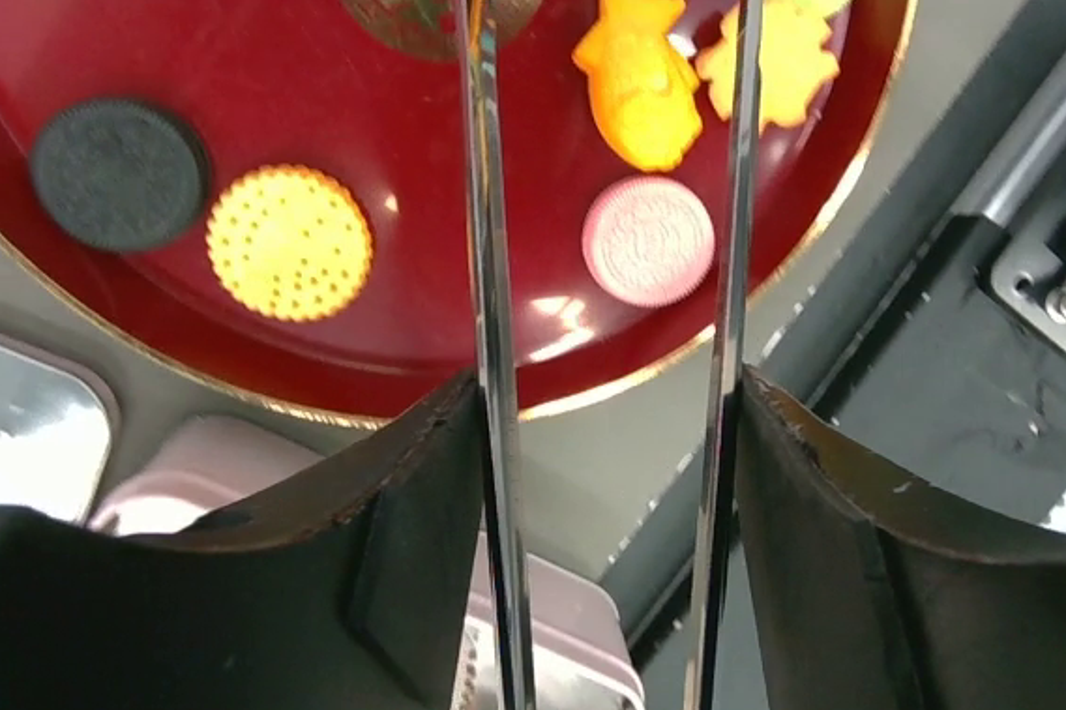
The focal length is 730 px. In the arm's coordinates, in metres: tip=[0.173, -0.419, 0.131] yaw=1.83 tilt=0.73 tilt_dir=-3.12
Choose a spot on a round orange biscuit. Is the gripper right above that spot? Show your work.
Round orange biscuit: at (287, 231)
Going straight down, the gripper lands at: (548, 295)
Error right in the picture ≈ -0.082 m
Error up in the picture ≈ 0.026 m
Picture right, in the arm's axes = (cos(yaw), sin(yaw)) = (cos(1.83), sin(1.83)) = (-0.256, 0.967)
Picture up, in the arm's axes = (-sin(yaw), cos(yaw)) = (-0.967, -0.256)
Move = error right × picture right + error up × picture up = -0.082 × (-0.256, 0.967) + 0.026 × (-0.967, -0.256) = (-0.004, -0.086) m
New position = tip + move = (0.173, -0.419) + (-0.004, -0.086) = (0.169, -0.505) m
Length of the move = √((-0.004)² + (-0.086)²) = 0.086 m
Lined up (within 0.02 m)? 0.086 ≥ 0.02, so no
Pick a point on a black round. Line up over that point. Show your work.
Black round: at (120, 171)
Going straight down, the gripper lands at: (548, 295)
Error right in the picture ≈ -0.126 m
Error up in the picture ≈ 0.044 m
Picture right, in the arm's axes = (cos(yaw), sin(yaw)) = (cos(1.83), sin(1.83)) = (-0.256, 0.967)
Picture up, in the arm's axes = (-sin(yaw), cos(yaw)) = (-0.967, -0.256)
Move = error right × picture right + error up × picture up = -0.126 × (-0.256, 0.967) + 0.044 × (-0.967, -0.256) = (-0.010, -0.133) m
New position = tip + move = (0.173, -0.419) + (-0.010, -0.133) = (0.163, -0.552) m
Length of the move = √((-0.010)² + (-0.133)²) = 0.133 m
Already lined up (within 0.02 m)? 0.133 ≥ 0.02, so no
